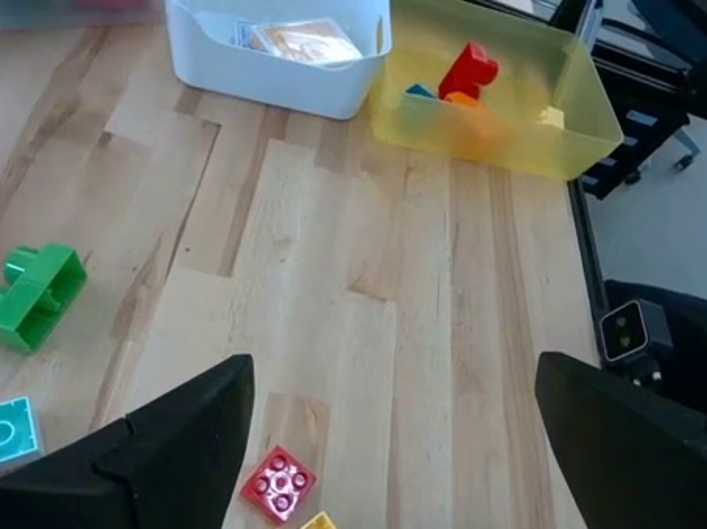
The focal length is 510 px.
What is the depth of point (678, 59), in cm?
75.1
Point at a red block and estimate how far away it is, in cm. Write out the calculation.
Position in the image: (279, 483)
Opposite edges: (260, 509), (298, 462)
Size in pixels = sqrt((298 - 260)**2 + (509 - 462)**2) = 60 px
True size ~ 3.3 cm
Distance = focal length * true size / size in pixels = 510 * 3.3 / 60 = 28.1 cm
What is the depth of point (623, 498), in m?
0.078
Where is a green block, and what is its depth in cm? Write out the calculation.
Position in the image: (19, 308)
Opposite edges: (3, 272), (62, 313)
Size in pixels = sqrt((62 - 3)**2 + (313 - 272)**2) = 72 px
True size ~ 4.2 cm
Distance = focal length * true size / size in pixels = 510 * 4.2 / 72 = 29.8 cm
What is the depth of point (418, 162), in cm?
49.9
